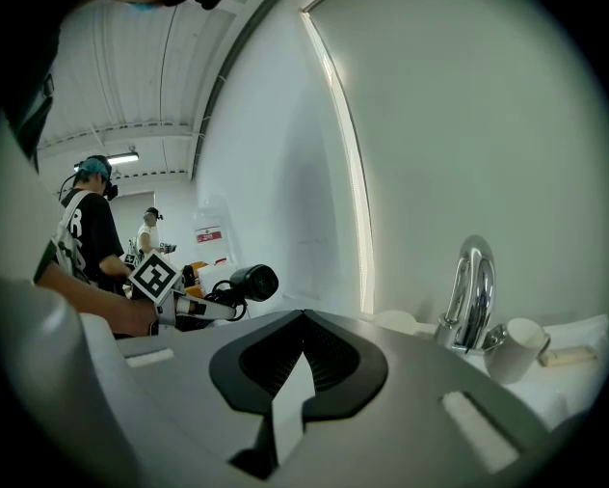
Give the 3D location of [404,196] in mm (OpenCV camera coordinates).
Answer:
(275, -131, 343)

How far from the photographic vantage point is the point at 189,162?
206.7cm

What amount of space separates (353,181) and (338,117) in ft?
0.76

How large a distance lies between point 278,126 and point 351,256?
0.53 m

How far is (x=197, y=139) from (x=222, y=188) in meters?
1.51

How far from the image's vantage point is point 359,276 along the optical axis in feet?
1.47

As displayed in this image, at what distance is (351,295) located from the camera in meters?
0.41

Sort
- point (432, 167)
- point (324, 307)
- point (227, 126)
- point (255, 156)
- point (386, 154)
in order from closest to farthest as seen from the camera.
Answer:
point (432, 167) → point (386, 154) → point (324, 307) → point (255, 156) → point (227, 126)

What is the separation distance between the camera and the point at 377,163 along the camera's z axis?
37.4 centimetres

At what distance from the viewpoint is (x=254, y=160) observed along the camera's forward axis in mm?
601

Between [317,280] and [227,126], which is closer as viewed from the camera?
[317,280]

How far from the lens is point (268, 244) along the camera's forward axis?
0.64 meters

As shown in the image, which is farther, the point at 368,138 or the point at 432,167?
the point at 368,138

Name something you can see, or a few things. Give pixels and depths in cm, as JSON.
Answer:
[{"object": "raised dryer", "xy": [252, 283], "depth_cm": 26.6}]

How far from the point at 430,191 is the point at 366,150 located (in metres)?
0.23

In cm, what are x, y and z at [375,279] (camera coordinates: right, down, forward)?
(23.5, 11.8, 44.8)

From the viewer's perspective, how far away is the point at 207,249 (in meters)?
0.98

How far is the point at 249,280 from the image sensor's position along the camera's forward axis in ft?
0.86
